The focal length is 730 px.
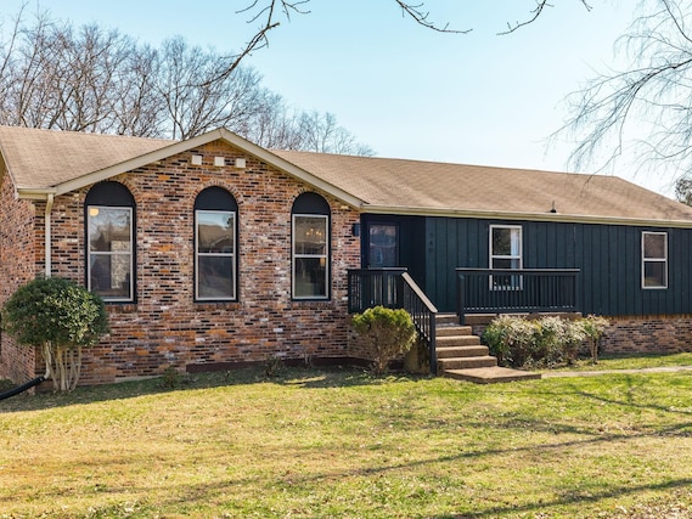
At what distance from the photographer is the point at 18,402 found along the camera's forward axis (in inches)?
450

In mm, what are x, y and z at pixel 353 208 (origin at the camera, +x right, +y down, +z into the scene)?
(151, -1051, 14991)

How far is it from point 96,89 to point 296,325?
18945mm

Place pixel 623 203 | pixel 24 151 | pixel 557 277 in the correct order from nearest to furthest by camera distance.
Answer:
pixel 24 151 → pixel 557 277 → pixel 623 203

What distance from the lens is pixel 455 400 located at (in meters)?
10.8

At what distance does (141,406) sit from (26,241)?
4374mm

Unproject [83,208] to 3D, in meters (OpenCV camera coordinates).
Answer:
(-4.54, -0.88, 12.62)

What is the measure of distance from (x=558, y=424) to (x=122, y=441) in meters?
5.33

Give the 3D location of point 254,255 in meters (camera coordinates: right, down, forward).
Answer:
(-1.75, -0.07, 13.97)

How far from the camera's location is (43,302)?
11.3m

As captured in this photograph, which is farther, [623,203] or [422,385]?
[623,203]

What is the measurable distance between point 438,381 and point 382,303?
226 cm

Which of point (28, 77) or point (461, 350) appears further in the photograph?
point (28, 77)

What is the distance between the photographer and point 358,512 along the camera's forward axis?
5.83 metres

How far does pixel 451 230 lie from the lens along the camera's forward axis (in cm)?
1620

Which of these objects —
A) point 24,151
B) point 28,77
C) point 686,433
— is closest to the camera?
point 686,433

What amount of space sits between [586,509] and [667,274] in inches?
577

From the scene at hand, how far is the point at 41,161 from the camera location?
13.6 meters

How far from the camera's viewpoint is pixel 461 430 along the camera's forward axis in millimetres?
8810

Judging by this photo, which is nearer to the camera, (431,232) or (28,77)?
(431,232)

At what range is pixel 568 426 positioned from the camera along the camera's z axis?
9.13m

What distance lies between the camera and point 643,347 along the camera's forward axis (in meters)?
18.6

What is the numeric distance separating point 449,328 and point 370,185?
4208mm
